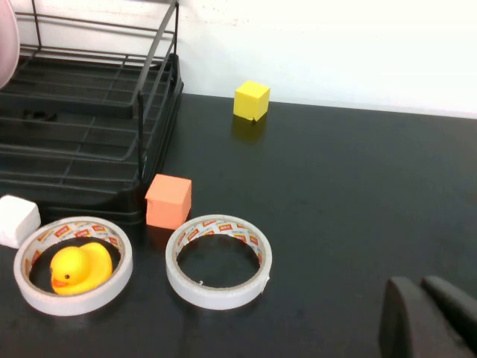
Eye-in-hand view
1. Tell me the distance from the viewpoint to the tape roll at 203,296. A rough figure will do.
37 cm.
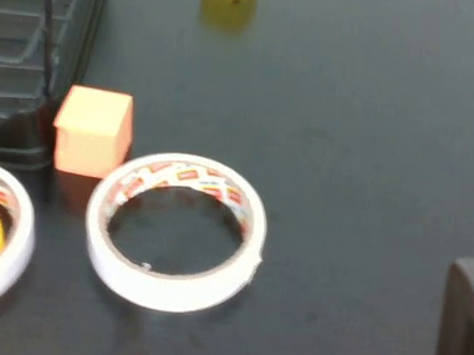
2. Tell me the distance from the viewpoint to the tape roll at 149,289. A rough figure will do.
37 cm.
